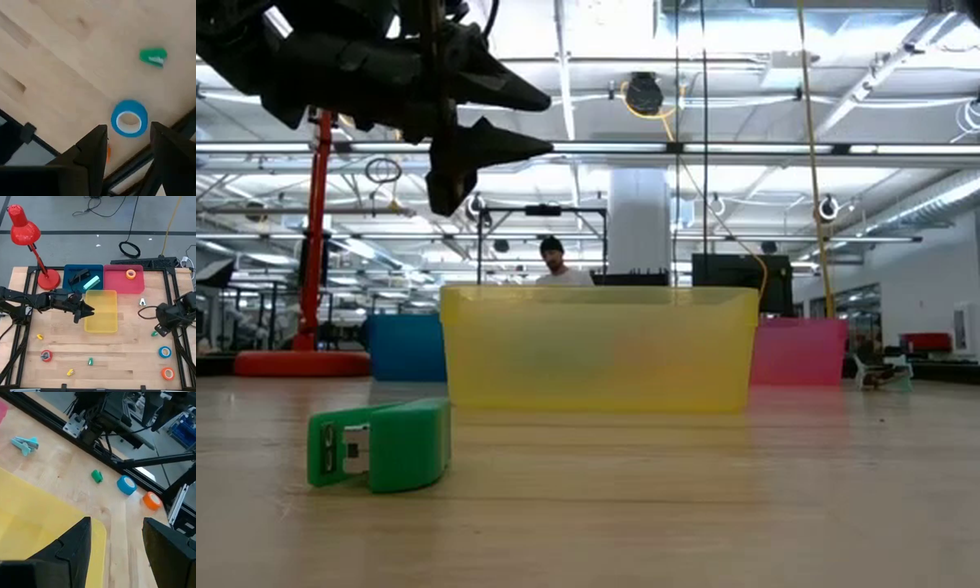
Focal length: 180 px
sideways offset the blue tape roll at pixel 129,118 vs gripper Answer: Right by 22 millimeters.
